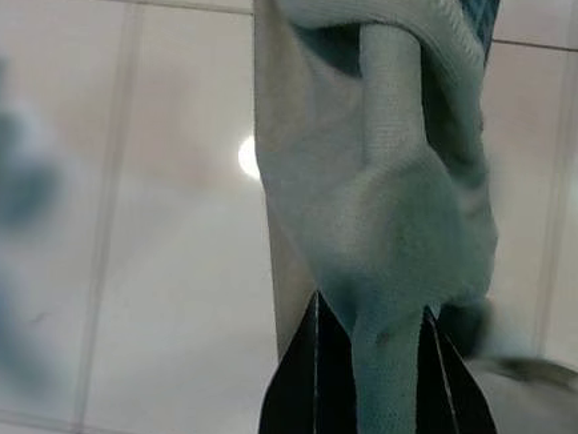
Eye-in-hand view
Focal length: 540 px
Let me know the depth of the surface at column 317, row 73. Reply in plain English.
Around 9.6 cm.

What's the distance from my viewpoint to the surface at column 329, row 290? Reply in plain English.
Roughly 7.2 cm from the viewpoint.

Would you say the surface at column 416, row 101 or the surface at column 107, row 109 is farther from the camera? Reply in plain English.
The surface at column 107, row 109 lies farther out.

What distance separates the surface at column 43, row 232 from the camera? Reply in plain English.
About 84.5 cm from the camera.

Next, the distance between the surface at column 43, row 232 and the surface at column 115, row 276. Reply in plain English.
Estimated: 14.1 cm.

